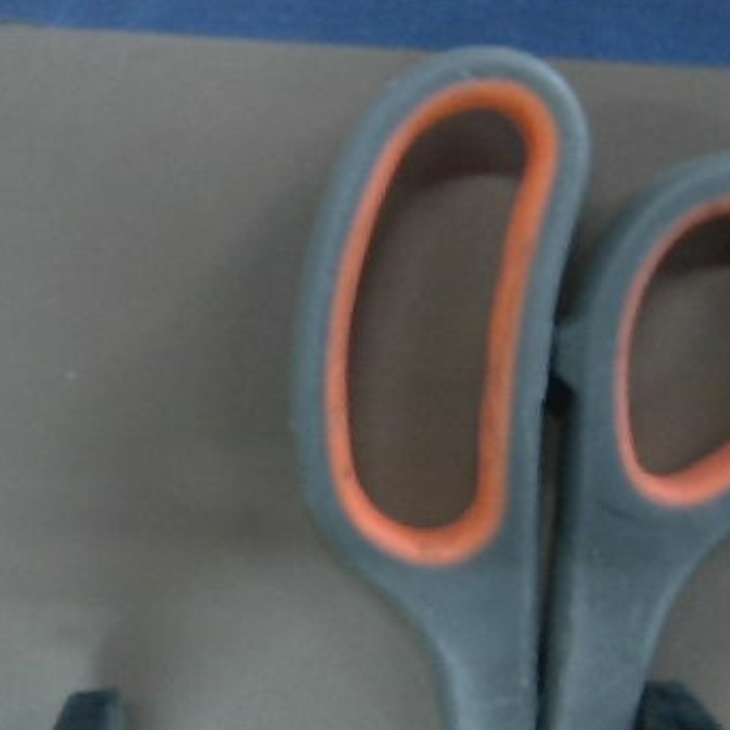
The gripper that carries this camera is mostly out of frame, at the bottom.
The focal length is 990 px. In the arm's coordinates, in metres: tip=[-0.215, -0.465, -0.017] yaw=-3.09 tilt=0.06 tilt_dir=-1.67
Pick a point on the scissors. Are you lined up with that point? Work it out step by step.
Scissors: pixel (504, 609)
Where the gripper would land: (371, 725)
Error right in the image ≈ 0.018 m
Error up in the image ≈ 0.024 m
Image right, in the arm's axes = (cos(yaw), sin(yaw)) = (cos(-3.09), sin(-3.09)) = (-0.999, -0.052)
Image up, in the arm's axes = (-sin(yaw), cos(yaw)) = (0.052, -0.999)
Move = error right × image right + error up × image up = 0.018 × (-0.999, -0.052) + 0.024 × (0.052, -0.999) = (-0.017, -0.025) m
Target = tip + move = (-0.215, -0.465) + (-0.017, -0.025) = (-0.232, -0.490) m
Distance to move = √((-0.017)² + (-0.025)²) = 0.030 m
Lined up (within 0.02 m)? 0.030 ≥ 0.02, so no
